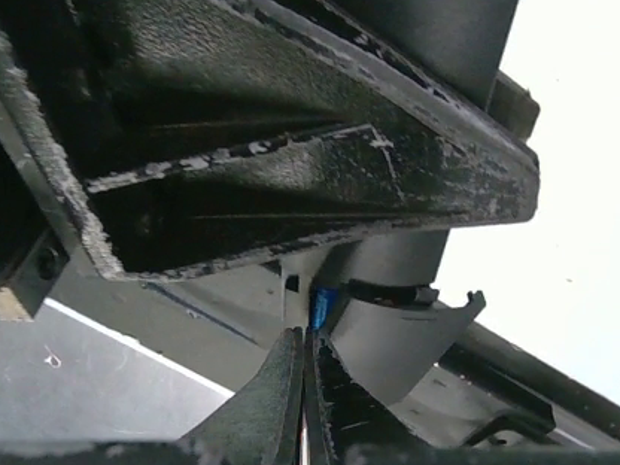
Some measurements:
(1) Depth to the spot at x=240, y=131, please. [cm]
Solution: 9.8 cm.
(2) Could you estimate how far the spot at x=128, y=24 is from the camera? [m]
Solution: 0.090 m.
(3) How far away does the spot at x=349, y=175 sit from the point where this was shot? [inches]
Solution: 4.0 in.
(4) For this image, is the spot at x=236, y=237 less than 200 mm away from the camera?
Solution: Yes.
